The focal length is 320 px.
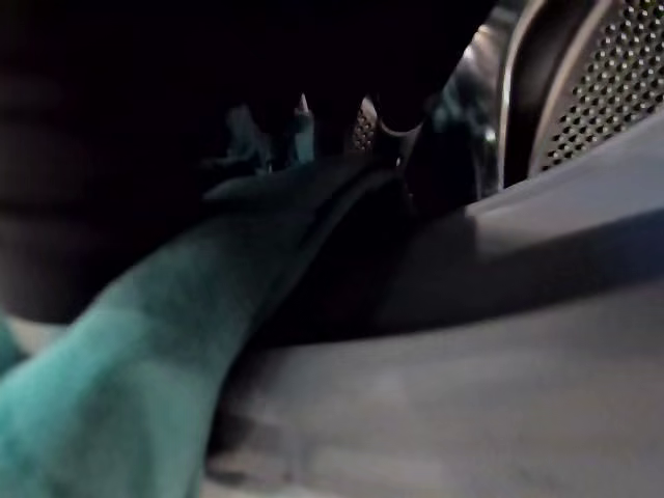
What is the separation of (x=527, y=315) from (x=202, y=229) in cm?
9.7

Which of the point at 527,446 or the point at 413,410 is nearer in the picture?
the point at 527,446

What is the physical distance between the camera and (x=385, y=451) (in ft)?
0.300

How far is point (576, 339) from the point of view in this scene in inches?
3.45

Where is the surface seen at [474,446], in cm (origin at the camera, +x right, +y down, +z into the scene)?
(3.9, 4.7, 8.5)

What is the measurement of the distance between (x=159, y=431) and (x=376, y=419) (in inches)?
2.09

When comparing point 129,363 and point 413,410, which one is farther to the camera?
point 413,410

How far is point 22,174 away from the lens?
0.278 feet

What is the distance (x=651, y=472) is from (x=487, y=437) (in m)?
0.032

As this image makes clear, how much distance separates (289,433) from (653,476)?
0.077 m

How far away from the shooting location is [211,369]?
2.80 inches

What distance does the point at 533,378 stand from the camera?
8.6cm

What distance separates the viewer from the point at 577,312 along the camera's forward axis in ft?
0.309

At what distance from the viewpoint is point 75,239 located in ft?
0.240

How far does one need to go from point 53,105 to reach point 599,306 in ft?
0.496

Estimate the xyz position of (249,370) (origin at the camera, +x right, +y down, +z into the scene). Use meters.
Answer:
(-0.017, 0.024, 0.075)

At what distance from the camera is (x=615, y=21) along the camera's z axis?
338 mm

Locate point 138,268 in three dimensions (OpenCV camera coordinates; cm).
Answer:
(-4.0, 0.0, 7.0)

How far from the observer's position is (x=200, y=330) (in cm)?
7.1

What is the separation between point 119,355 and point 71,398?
1.4 centimetres
